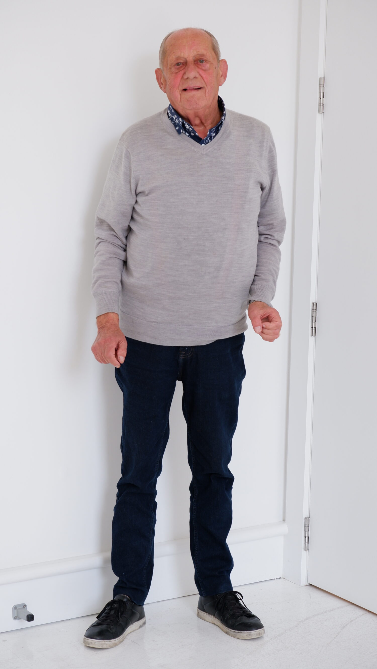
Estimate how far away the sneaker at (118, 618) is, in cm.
384.9
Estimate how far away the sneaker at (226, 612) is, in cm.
393.6
